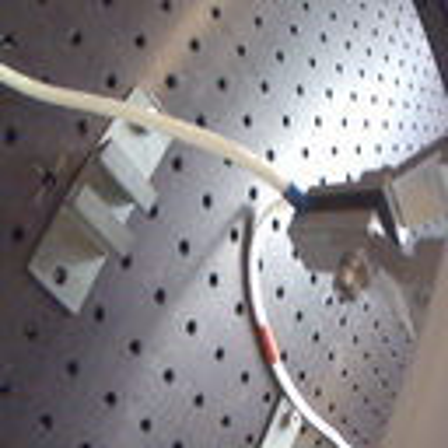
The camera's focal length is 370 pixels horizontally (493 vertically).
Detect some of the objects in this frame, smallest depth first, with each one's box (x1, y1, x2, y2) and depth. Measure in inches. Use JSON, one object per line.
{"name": "silver metal bracket", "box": [28, 119, 172, 315], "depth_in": 5.8}
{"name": "white cable", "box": [248, 200, 350, 448], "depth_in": 9.0}

